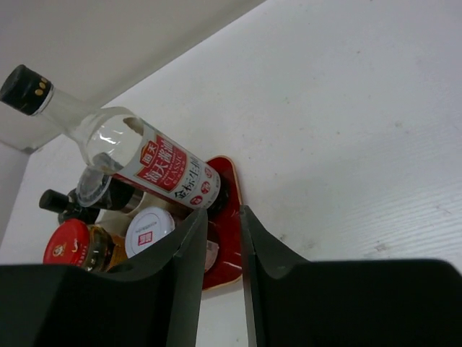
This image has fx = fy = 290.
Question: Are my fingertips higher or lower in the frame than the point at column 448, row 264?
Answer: higher

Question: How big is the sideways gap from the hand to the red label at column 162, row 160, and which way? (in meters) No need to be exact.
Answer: 0.06 meters left

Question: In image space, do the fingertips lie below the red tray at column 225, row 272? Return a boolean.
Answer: false

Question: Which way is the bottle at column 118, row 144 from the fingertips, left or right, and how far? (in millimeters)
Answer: 95 millimeters left

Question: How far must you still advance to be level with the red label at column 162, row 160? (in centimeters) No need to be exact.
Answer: 11 centimeters

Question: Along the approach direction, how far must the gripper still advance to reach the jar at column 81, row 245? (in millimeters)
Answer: 47 millimeters

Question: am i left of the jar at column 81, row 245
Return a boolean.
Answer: false

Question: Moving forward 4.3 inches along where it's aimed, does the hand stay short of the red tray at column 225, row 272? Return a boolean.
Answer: false

